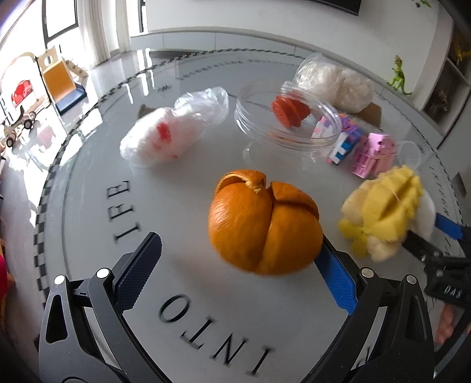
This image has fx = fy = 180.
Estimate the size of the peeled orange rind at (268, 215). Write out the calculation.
True size ≈ 4.6 cm
Endpoints: (252, 273), (278, 181)
Apparent size = √((278 - 252)² + (273 - 181)²) = 96 px
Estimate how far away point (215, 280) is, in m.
0.106
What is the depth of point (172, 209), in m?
0.133
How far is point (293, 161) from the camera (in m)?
0.171
